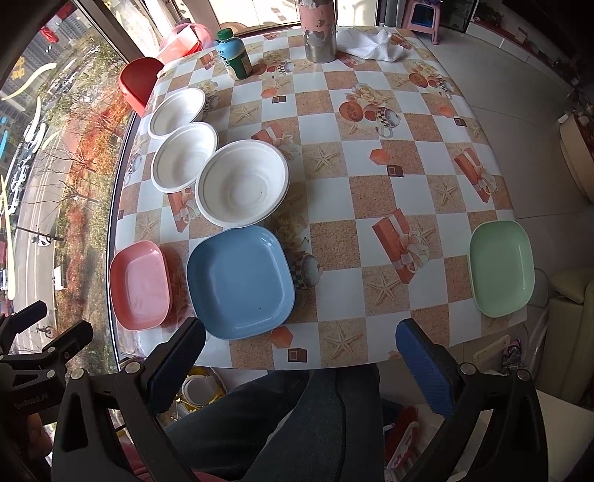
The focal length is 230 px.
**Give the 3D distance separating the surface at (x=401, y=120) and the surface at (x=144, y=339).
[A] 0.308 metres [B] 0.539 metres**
[B] 0.539 metres

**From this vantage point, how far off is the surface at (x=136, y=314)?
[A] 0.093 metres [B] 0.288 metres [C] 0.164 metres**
[B] 0.288 metres

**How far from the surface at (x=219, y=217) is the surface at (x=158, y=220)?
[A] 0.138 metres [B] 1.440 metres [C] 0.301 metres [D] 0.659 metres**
[A] 0.138 metres

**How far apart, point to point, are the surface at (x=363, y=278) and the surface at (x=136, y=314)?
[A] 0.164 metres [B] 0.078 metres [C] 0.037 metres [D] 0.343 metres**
[D] 0.343 metres

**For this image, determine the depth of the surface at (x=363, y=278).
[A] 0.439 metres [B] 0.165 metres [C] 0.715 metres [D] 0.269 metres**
[D] 0.269 metres

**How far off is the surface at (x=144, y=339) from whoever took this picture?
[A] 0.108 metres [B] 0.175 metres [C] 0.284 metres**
[C] 0.284 metres

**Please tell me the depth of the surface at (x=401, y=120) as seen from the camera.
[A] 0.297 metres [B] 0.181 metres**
[A] 0.297 metres

